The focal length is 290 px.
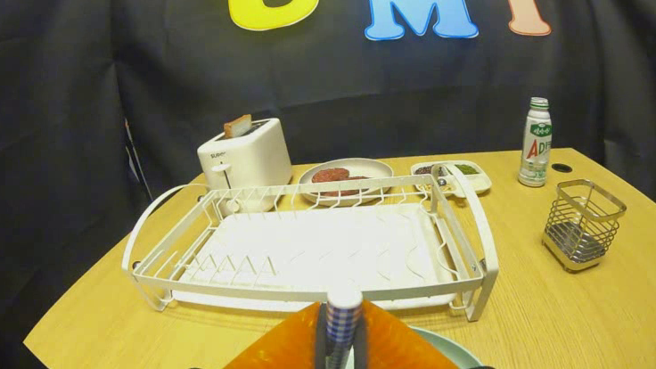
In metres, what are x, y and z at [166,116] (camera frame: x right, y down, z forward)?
(-0.541, -0.262, 0.844)

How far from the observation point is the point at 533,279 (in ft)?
0.918

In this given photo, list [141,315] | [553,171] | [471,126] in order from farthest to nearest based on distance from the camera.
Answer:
1. [471,126]
2. [553,171]
3. [141,315]

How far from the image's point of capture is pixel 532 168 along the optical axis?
19.25 inches

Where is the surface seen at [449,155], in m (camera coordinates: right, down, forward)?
(0.330, -0.092, 0.742)

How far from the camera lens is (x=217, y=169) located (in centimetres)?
49.8

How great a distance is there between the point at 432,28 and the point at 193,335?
38.09 inches

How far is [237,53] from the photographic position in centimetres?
76.5

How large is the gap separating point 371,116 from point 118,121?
0.831 metres

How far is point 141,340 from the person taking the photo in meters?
0.262

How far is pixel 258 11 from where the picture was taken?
2.333ft

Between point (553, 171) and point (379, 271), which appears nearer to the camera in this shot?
point (379, 271)

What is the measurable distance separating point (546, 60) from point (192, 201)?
1191mm

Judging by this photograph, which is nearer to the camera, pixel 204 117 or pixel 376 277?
pixel 376 277

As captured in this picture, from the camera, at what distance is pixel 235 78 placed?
79.6 cm

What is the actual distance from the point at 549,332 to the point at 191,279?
0.478 m

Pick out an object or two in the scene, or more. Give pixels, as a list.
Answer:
- light wood-grain table (565,339)
- spoon (342,325)

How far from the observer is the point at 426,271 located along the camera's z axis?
339mm
